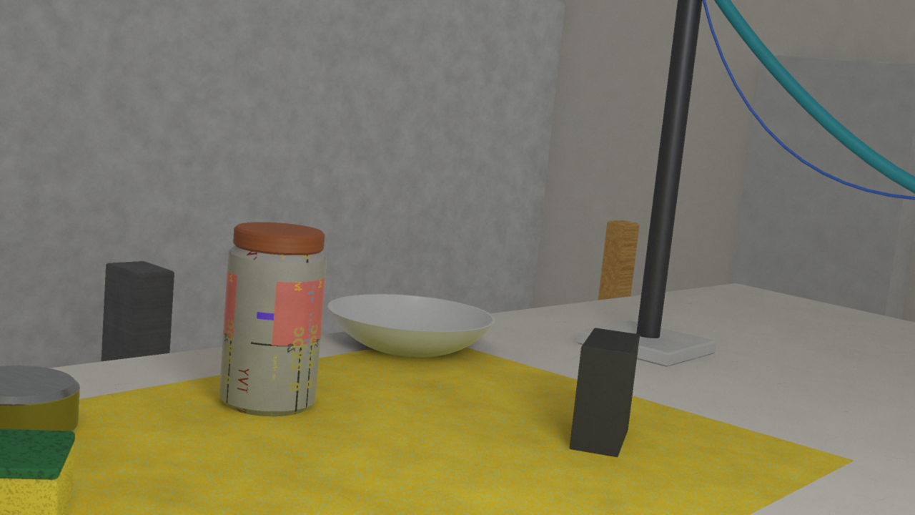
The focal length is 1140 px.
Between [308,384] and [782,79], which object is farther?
[782,79]

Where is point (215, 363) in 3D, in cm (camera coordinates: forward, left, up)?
(102.0, 21.6, -9.4)

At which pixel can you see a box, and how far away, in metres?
(604,392), 0.858 metres

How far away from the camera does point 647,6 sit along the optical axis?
4.077 m

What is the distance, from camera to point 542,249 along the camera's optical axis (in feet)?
14.731

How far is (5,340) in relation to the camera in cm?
311.5

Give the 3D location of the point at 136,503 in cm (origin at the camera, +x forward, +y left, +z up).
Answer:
(68.8, 19.3, -14.8)

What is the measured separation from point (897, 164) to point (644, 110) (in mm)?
1042

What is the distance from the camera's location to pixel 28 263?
3.119 meters

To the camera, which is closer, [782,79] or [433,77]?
[782,79]

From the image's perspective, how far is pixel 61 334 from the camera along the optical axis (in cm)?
322.2

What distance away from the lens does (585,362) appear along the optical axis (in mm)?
858

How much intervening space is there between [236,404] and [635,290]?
3385 millimetres

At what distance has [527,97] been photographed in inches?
169.84

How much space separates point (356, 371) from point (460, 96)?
10.246ft

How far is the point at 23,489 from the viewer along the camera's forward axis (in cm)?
61.9

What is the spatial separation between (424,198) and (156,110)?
3.568 ft
